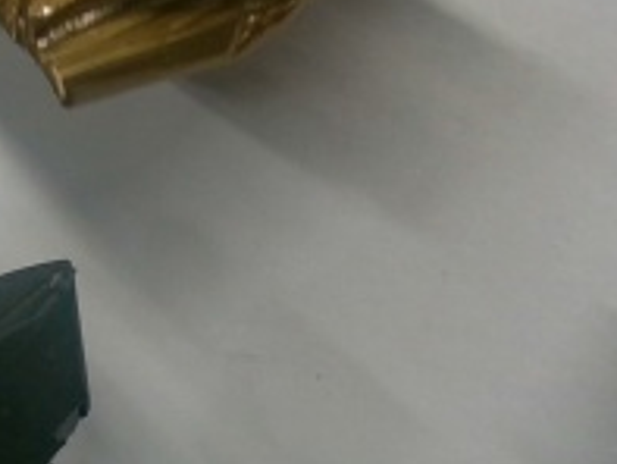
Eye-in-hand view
camera depth of pixel column 92, row 224: 14.1 cm
pixel column 164, row 315 camera depth: 13.1 cm
depth reading for pixel column 283, row 431: 12.0 cm
pixel column 352, row 459 depth (from camera): 11.7 cm
